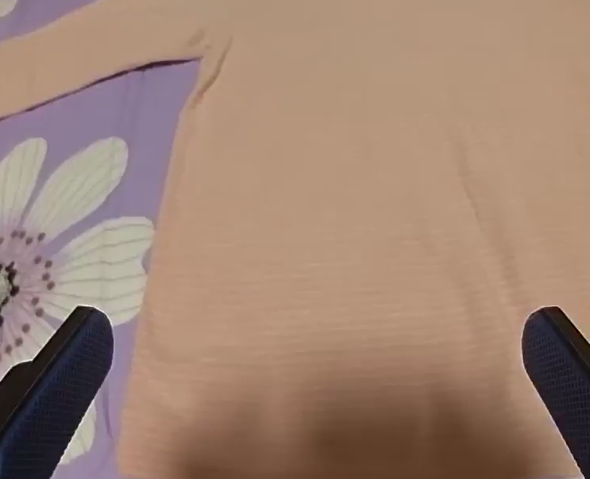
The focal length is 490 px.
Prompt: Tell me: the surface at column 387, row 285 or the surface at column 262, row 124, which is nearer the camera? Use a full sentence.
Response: Looking at the surface at column 387, row 285 and the surface at column 262, row 124, the camera sits closer to the surface at column 387, row 285.

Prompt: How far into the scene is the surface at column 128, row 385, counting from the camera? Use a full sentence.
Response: Measured from the camera, the surface at column 128, row 385 is 10.0 inches away.

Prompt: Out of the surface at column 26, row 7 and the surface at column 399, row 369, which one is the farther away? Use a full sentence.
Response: When the surface at column 26, row 7 and the surface at column 399, row 369 are compared by camera distance, the farther is the surface at column 26, row 7.

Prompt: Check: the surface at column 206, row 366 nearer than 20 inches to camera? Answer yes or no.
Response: yes

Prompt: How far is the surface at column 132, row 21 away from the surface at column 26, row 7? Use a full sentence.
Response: The surface at column 132, row 21 and the surface at column 26, row 7 sit about 7.2 inches from each other.

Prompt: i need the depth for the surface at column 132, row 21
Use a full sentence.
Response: The depth of the surface at column 132, row 21 is 16.1 inches.

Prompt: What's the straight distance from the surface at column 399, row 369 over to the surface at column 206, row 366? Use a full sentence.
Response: The distance from the surface at column 399, row 369 to the surface at column 206, row 366 is 4.0 inches.

